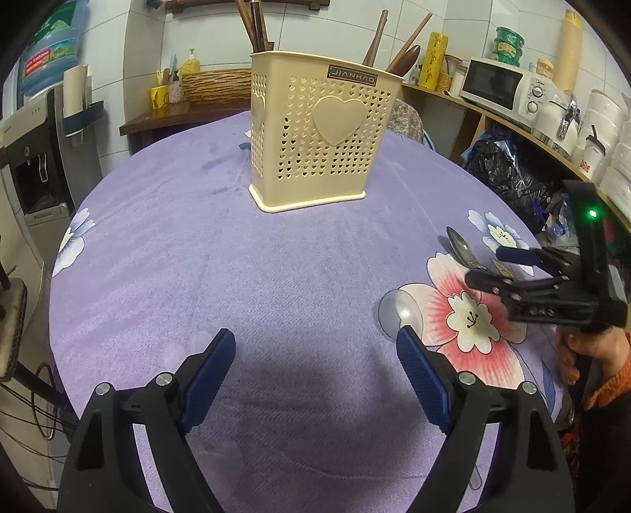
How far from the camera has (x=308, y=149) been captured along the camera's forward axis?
204mm

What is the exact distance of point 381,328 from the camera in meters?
0.162

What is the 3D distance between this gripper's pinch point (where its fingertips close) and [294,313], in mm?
34

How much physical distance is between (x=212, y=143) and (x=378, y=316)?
1.249 ft

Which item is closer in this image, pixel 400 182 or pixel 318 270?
pixel 318 270

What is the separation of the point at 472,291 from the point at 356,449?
18.1cm

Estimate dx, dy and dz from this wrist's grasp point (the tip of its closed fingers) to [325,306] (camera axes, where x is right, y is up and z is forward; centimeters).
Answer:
(0.7, 0.6, 3.8)

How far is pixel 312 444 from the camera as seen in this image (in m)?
0.102

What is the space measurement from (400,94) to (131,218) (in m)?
1.431

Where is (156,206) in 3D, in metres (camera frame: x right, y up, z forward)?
(-0.174, 0.064, 0.218)

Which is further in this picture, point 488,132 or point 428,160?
point 488,132

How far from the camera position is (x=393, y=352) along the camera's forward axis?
14.9 cm

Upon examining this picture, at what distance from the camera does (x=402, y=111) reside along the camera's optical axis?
0.752m

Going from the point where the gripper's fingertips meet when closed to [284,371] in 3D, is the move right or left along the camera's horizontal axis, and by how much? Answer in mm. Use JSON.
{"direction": "left", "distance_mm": 18}

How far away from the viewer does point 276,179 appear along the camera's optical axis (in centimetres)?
21.3

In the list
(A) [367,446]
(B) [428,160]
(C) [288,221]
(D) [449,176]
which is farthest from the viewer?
(B) [428,160]

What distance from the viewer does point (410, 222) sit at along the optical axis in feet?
0.869

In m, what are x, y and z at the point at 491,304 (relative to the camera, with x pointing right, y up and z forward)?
(0.176, -0.040, 0.194)

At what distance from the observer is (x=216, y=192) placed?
24.7cm

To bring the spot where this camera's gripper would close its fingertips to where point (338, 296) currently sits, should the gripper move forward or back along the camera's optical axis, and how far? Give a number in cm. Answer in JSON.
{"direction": "forward", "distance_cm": 4.5}

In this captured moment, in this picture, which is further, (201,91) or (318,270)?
(201,91)

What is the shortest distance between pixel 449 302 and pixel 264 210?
7.68 inches

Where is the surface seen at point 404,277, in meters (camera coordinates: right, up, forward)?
(0.076, -0.011, 0.200)

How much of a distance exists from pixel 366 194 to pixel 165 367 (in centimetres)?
28.0

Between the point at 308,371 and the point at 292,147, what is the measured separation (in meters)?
0.177

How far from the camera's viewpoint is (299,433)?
10.6 cm

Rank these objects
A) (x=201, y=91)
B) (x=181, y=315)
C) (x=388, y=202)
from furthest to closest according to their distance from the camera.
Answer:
(x=201, y=91), (x=388, y=202), (x=181, y=315)
